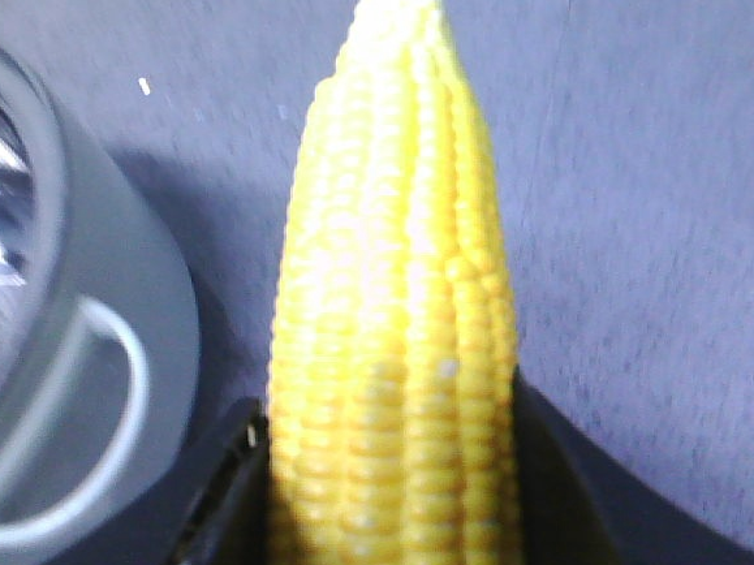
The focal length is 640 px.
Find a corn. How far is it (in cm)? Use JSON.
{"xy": [395, 495], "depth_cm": 7.9}
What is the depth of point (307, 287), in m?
0.095
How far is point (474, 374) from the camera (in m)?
0.090
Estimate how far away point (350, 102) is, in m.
0.108
